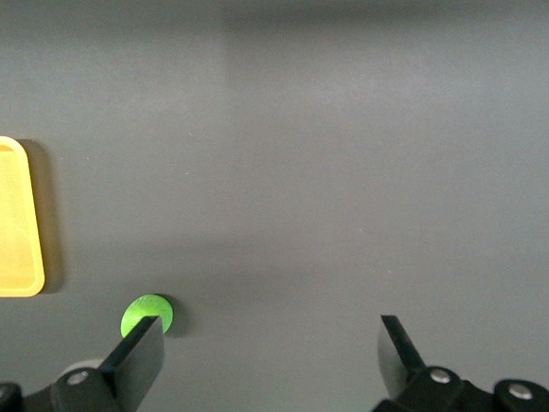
Say the depth of the apple at pixel x=147, y=305. (in m) Format: JSON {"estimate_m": 0.605}
Is point x=526, y=277 or point x=125, y=402 the nearer one? Format: JSON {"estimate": "point x=125, y=402"}
Report the point-to-point distance between point x=281, y=363 and the apple at pixel x=147, y=305. (in m) Format: JSON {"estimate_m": 0.251}
Let me know the depth of point x=508, y=362. (in m) Format: JSON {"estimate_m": 0.615}
Find which of point x=142, y=53 and point x=281, y=363 lies farther from the camera. Format: JSON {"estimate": "point x=281, y=363"}
What depth would a depth sensor at the camera report for point x=420, y=262, in m? Format: JSON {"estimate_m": 0.593}
What's the camera depth reading for point x=58, y=10, in m? Format: JSON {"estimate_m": 0.559}
what is distance between point x=142, y=53 and point x=526, y=277
(in m) Format: JSON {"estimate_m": 0.711}
